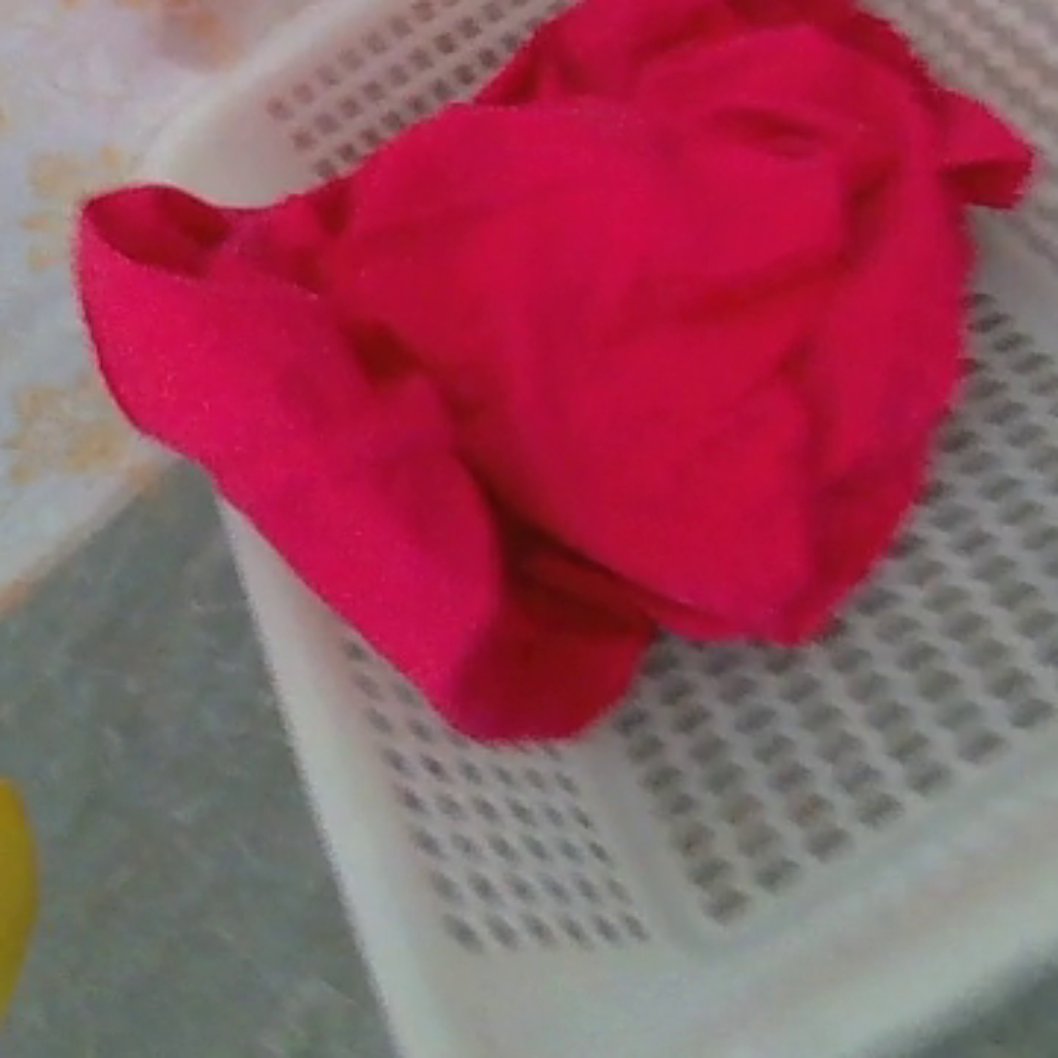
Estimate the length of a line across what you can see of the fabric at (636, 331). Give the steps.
Physical span ≈ 22.9 cm
Opposite edges: (246, 513), (1027, 151)
Span in the image = sqrt((1027 - 246)^2 + (513 - 151)^2) = 861 px
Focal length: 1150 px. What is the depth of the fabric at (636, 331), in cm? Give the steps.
Distance = focal length * physical span / span in the image = 1150 * 22.9 / 861 = 30.6 cm
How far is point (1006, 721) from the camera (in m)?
0.30
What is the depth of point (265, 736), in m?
0.39
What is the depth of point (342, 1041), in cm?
32.8
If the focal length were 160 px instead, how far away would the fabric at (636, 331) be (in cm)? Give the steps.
Distance = focal length * physical span / span in the image = 160 * 22.9 / 861 = 4.3 cm
